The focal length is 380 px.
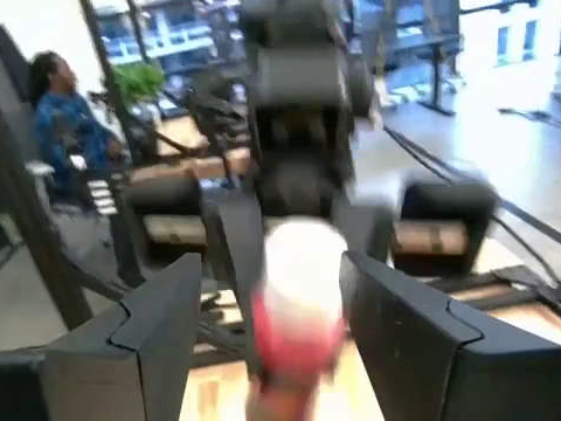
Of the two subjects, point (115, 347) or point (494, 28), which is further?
point (494, 28)

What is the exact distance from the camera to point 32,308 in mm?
2226

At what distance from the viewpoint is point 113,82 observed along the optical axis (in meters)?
1.50

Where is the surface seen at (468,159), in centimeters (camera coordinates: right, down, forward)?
(144.0, -39.4, 307.6)

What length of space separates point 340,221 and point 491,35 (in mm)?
4998

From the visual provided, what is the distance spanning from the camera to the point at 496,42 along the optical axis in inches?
168.30

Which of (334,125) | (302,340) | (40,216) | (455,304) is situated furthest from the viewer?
(40,216)

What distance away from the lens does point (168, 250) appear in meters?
0.21

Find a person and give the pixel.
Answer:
(64, 117)

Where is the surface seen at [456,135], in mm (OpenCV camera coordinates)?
(1584, -685, 3597)

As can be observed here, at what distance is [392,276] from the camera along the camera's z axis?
0.304 ft

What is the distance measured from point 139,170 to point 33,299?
1448 millimetres

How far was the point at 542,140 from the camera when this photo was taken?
3.22 meters

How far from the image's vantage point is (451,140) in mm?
3470

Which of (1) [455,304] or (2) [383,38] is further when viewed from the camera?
(2) [383,38]

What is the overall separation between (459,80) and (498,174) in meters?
2.05

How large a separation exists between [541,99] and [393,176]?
6.866 feet

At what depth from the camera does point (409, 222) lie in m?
0.20
